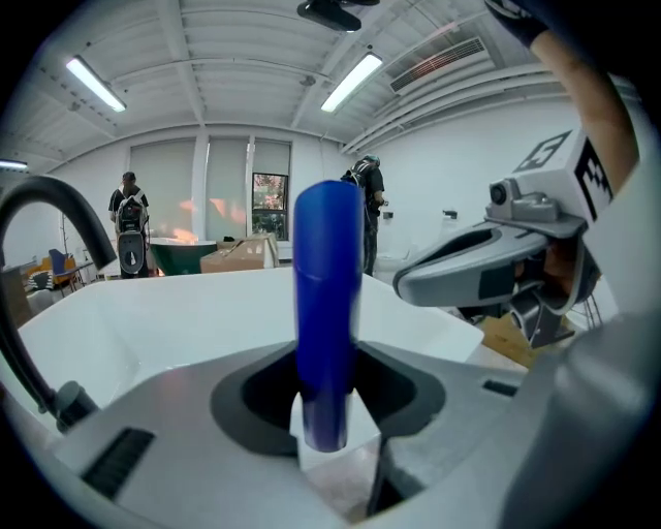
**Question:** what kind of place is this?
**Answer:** a large white indoor room, like a workshop or studio

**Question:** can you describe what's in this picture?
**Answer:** a gripper's wide-angle view shows a shiny blue cylindrical object held upright over a white tub, with another handheld gripper on the right and people standing farther back in a white room.

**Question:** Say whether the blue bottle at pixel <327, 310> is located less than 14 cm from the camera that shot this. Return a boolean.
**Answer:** True

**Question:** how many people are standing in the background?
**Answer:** there are two people standing in the background.

